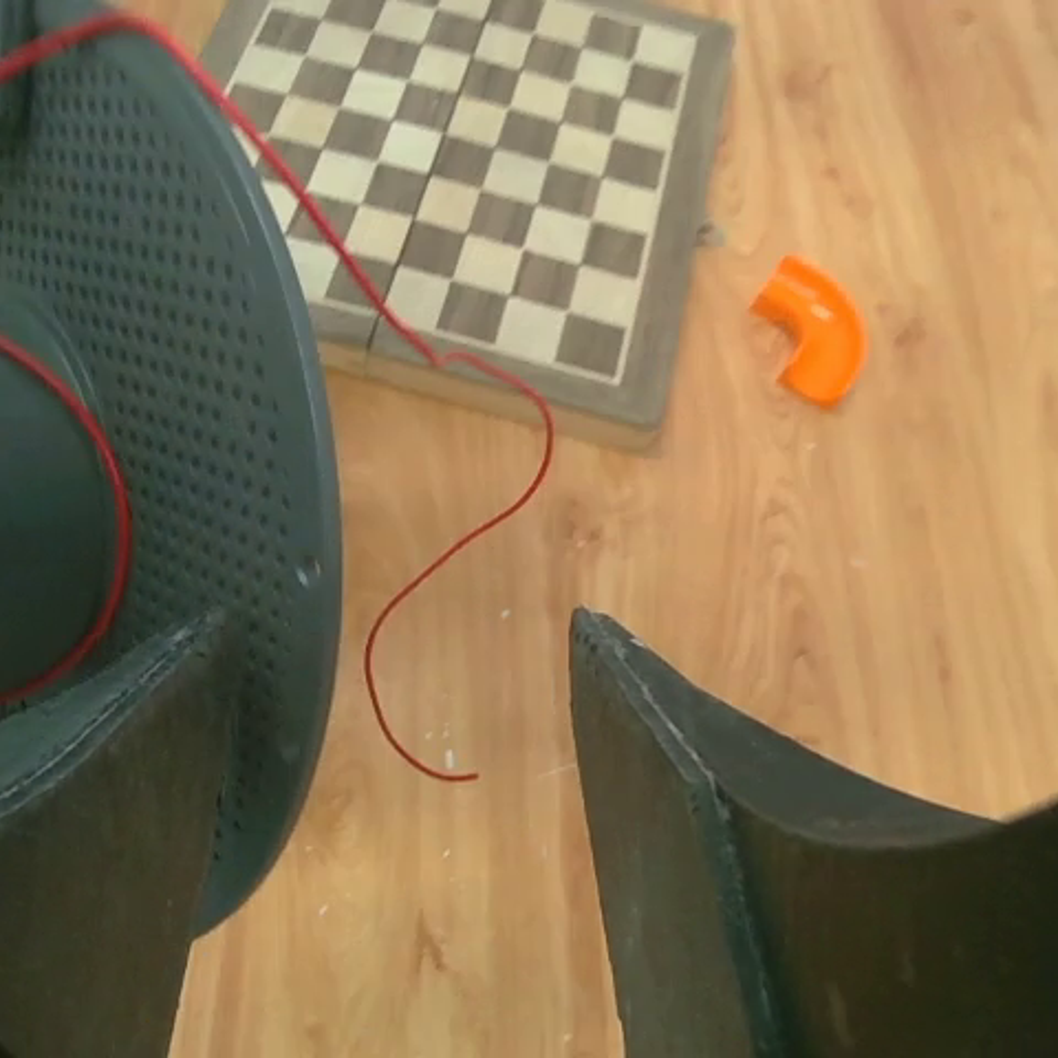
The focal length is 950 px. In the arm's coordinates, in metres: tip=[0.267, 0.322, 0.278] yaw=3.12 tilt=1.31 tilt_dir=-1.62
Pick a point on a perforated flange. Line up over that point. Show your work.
Perforated flange: at (245, 441)
Spot straight below the gripper: (351, 836)
Error right in the picture ≈ -0.026 m
Error up in the picture ≈ 0.026 m
Picture right, in the arm's axes = (cos(yaw), sin(yaw)) = (cos(3.12), sin(3.12)) = (-1.000, 0.022)
Picture up, in the arm's axes = (-sin(yaw), cos(yaw)) = (-0.022, -1.000)
Move = error right × picture right + error up × picture up = -0.026 × (-1.000, 0.022) + 0.026 × (-0.022, -1.000) = (0.025, -0.027) m
New position = tip + move = (0.267, 0.322) + (0.025, -0.027) = (0.292, 0.295) m
Distance to move = √(0.025² + (-0.027)²) = 0.037 m
Lined up already (within 0.02 m)? 0.037 ≥ 0.02, so no
